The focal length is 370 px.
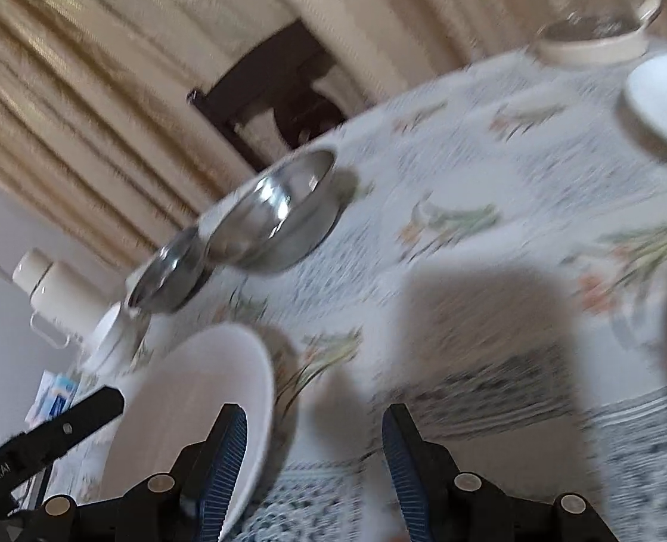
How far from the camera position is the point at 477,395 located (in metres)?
0.150

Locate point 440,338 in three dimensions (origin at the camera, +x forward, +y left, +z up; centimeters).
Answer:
(18.5, -5.6, -3.5)

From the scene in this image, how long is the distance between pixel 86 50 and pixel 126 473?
3.153ft

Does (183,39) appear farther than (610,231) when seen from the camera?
Yes

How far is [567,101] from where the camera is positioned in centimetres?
25.9

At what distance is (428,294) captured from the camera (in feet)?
0.694

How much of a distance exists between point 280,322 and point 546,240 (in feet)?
0.658

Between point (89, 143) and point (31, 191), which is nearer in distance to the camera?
point (89, 143)

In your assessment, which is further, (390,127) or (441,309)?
(390,127)

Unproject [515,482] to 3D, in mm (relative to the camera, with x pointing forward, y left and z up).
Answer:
(113, -72, -79)

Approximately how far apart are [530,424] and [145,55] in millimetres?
975

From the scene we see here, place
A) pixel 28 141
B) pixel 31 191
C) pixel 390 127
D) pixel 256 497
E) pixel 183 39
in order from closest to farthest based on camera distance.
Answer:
pixel 256 497
pixel 390 127
pixel 183 39
pixel 28 141
pixel 31 191

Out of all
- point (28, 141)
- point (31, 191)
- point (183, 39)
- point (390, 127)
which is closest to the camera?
point (390, 127)

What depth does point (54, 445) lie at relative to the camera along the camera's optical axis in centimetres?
12.6

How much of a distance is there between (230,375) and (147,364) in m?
0.200

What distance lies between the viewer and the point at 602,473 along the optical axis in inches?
3.65

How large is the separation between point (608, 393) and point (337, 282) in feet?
0.658

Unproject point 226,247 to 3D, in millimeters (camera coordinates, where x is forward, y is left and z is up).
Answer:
(374, 112, 26)

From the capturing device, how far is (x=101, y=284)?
1.183m

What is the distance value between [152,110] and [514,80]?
2.716 ft

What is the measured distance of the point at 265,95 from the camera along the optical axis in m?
0.747

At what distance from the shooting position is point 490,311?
177 millimetres

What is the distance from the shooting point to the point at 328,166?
1.090 ft
